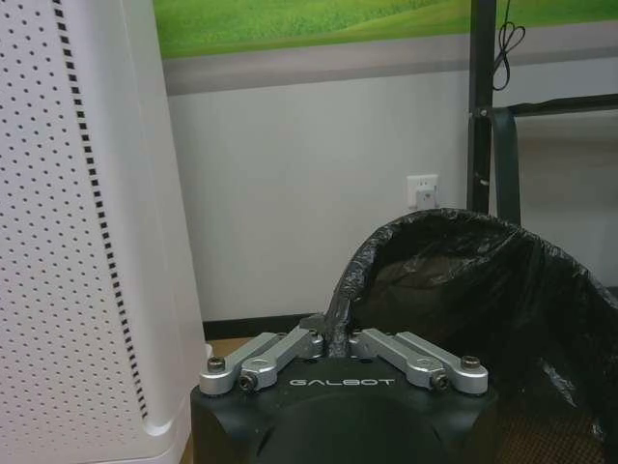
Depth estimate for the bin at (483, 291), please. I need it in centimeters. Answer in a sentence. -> The camera sees the bin at (483, 291) at a depth of 27.3 centimeters.
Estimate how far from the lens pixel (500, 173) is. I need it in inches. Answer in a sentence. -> Pixel (500, 173) lies at roughly 30.2 inches from the camera.
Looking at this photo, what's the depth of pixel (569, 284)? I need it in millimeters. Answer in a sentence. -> Pixel (569, 284) is at a depth of 258 millimeters.
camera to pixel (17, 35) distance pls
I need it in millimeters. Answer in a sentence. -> From where the picture was taken, pixel (17, 35) is about 431 millimeters away.
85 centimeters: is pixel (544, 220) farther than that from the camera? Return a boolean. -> True
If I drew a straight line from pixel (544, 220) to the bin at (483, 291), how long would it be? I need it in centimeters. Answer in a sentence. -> Measured in 3D, the distance from pixel (544, 220) to the bin at (483, 291) is 95.8 centimeters.
